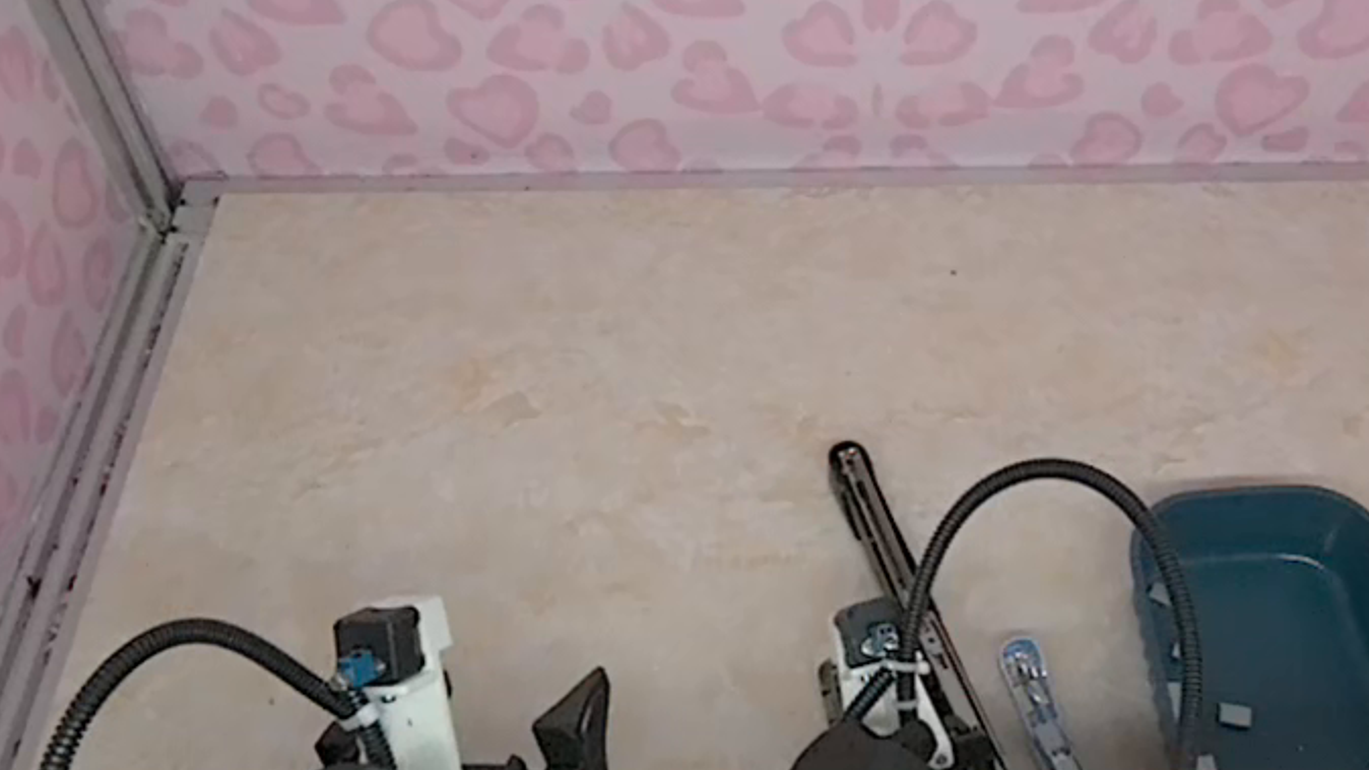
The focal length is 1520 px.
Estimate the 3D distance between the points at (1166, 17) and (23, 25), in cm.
83.9
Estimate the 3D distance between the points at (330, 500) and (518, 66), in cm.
36.3
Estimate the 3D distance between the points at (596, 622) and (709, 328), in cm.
24.9
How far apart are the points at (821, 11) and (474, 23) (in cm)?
26.3
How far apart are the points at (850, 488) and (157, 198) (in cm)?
64.4
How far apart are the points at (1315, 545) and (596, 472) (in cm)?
48.1
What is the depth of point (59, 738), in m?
0.550
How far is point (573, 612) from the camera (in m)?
0.997
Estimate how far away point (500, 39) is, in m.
1.165
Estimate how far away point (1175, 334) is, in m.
1.136
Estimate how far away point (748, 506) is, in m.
1.051
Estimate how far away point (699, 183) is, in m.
1.250
